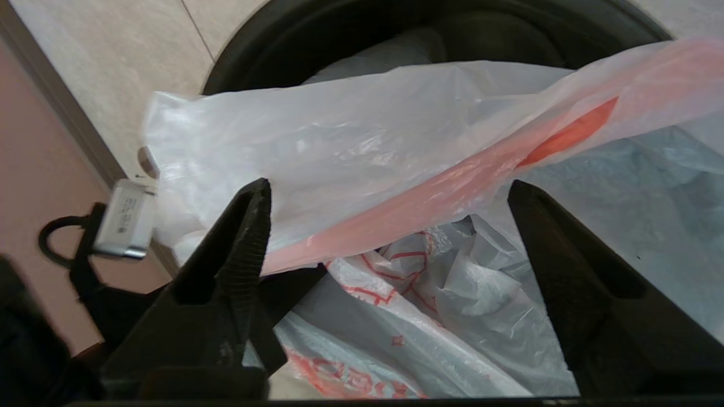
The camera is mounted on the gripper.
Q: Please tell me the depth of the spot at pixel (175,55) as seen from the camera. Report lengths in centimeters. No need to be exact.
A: Estimated at 51cm.
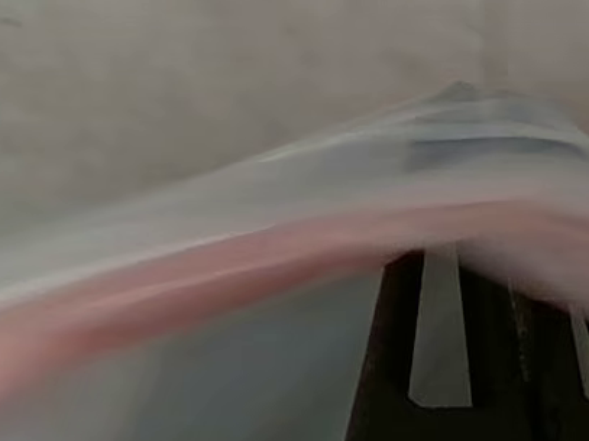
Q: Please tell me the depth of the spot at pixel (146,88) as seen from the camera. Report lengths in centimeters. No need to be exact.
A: Estimated at 44cm.
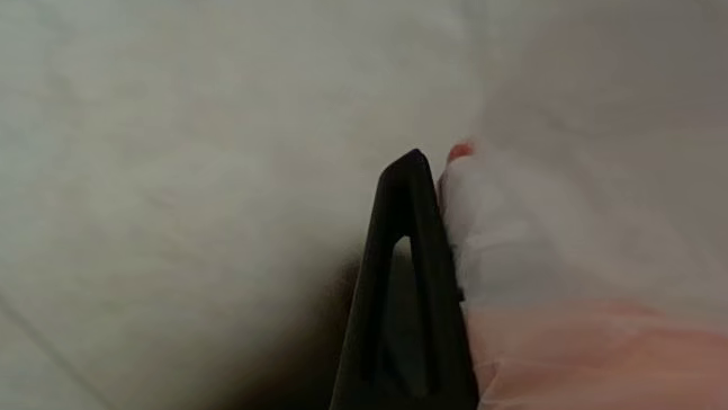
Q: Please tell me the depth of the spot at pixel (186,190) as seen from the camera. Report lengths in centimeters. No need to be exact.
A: Estimated at 40cm.
